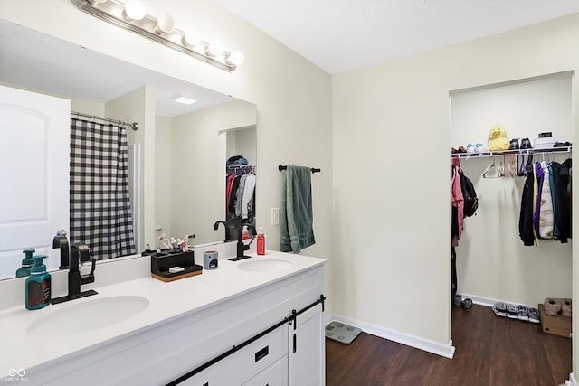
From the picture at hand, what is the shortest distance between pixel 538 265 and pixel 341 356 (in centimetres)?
234

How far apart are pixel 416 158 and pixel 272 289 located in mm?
1706

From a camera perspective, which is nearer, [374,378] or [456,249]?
[374,378]

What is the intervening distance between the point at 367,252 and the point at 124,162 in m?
2.11

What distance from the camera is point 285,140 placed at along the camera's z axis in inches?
90.6

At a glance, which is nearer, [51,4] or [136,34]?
[51,4]

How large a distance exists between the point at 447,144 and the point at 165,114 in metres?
2.04

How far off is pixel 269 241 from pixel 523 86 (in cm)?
314

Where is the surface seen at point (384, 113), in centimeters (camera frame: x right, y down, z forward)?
(83, -70, 258)

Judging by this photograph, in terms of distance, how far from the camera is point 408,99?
2.46 m

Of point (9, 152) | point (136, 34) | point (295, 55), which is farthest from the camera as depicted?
point (295, 55)

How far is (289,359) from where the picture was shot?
58.4 inches

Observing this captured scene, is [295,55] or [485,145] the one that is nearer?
[295,55]

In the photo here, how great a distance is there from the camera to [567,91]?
2.88m

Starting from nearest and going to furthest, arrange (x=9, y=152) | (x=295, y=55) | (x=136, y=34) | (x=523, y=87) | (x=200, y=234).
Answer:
(x=9, y=152) < (x=136, y=34) < (x=200, y=234) < (x=295, y=55) < (x=523, y=87)

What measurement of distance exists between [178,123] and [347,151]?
1.66m

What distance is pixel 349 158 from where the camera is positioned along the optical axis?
2.78 metres

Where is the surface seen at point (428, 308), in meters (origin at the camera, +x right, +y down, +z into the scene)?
(1.14, 0.95, 2.39)

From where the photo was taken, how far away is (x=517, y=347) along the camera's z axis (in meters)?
2.40

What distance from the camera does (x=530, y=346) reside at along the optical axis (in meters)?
2.41

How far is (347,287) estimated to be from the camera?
2801mm

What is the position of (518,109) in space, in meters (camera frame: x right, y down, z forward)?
(2.44, -0.88, 3.10)

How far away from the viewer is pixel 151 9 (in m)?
1.43
